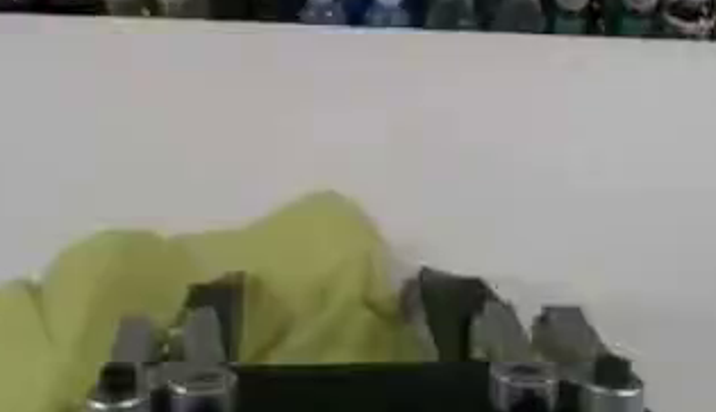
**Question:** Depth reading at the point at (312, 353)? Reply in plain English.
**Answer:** The distance between the lens and the point at (312, 353) is 21.5 centimeters.

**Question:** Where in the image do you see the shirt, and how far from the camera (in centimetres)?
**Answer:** (64, 322), 21.4 centimeters

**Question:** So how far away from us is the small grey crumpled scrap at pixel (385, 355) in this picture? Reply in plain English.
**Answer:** There isn't a small grey crumpled scrap in this view.

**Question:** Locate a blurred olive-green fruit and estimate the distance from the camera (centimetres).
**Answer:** I don't see a blurred olive-green fruit.

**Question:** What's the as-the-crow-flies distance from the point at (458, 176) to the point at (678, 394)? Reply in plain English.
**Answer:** Straight-line distance, the point at (458, 176) to the point at (678, 394): 10.3 centimeters.

